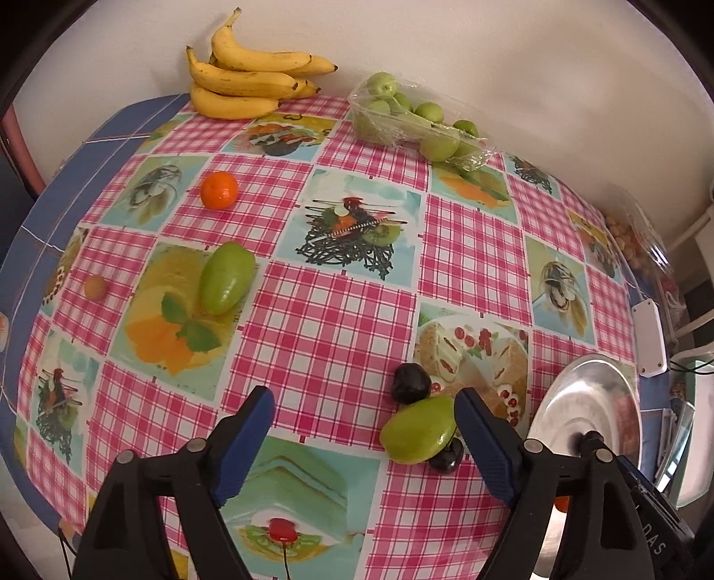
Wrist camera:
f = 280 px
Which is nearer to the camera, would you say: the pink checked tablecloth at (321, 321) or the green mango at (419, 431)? green mango
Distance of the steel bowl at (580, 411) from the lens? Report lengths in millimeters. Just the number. 204
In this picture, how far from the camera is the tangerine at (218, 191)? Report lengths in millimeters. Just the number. 200
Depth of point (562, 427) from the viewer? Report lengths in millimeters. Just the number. 196
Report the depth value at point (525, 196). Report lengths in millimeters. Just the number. 310
